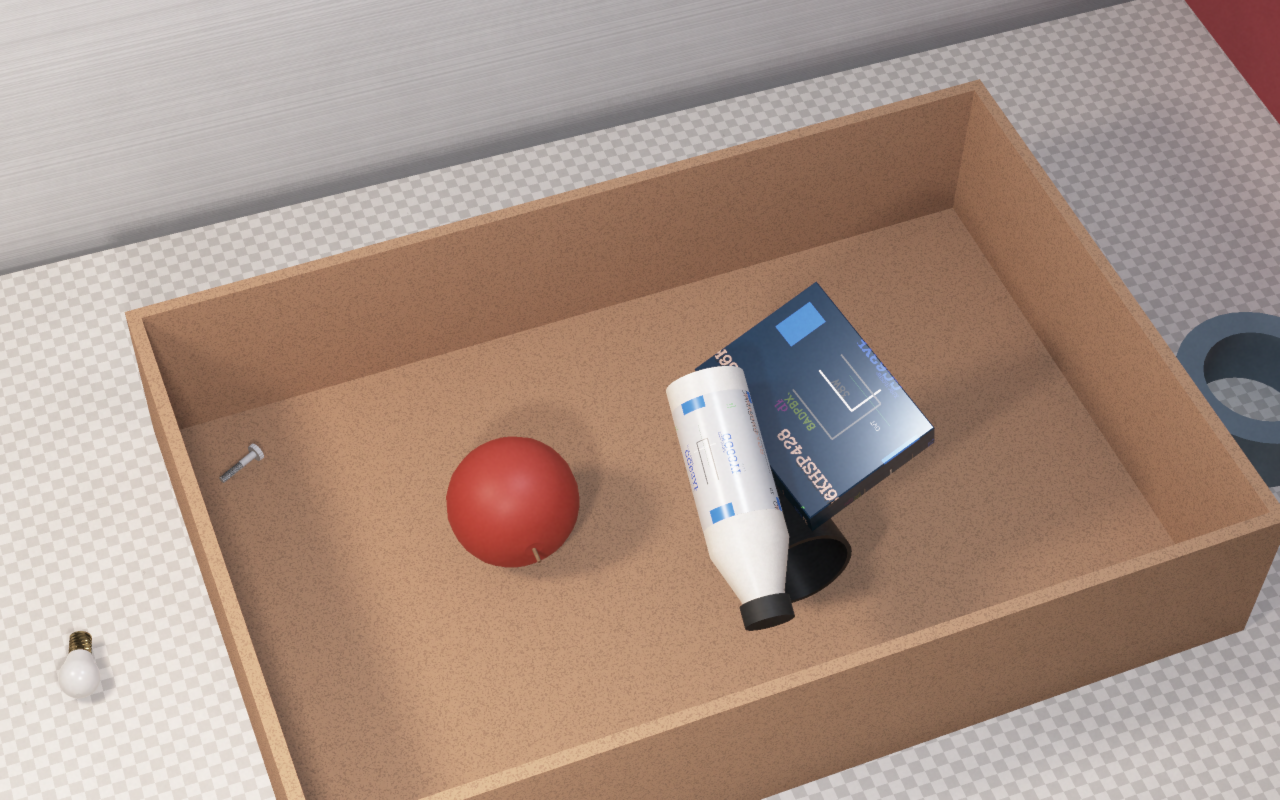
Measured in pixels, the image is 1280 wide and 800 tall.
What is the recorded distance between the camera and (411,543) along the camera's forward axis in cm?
143.5

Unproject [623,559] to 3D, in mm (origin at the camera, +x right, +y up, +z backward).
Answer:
(-11, -102, -1430)

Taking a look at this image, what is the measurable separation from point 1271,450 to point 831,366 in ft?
1.017

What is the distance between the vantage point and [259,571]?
1419 millimetres

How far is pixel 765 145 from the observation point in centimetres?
150.1

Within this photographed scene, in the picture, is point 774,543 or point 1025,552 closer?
point 774,543

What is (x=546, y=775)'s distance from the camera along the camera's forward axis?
1205mm

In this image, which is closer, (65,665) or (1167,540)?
(65,665)

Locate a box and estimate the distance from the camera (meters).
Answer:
(824, 405), 1.353 meters

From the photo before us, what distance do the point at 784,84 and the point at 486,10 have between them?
10.88 inches

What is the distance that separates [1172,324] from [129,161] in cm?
73.8

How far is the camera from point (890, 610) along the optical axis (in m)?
1.410

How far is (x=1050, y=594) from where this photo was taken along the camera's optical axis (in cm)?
127.9

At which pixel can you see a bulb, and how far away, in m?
(79, 667), 1.347 m

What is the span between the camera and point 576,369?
1.528 m

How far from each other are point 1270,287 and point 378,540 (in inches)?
25.91

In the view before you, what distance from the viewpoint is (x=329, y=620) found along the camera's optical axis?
1397 mm

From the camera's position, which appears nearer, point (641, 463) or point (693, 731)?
point (693, 731)

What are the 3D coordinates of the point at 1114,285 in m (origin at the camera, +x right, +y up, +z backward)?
(0.303, 0.073, -1.428)
